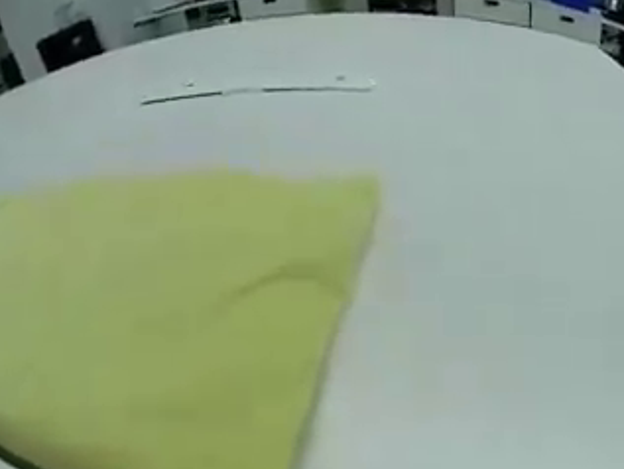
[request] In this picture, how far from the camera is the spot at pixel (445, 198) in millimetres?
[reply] 250
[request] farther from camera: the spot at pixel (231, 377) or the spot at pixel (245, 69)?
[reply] spot at pixel (245, 69)
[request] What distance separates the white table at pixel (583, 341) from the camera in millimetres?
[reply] 157
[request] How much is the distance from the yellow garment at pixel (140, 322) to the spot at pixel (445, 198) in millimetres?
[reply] 188
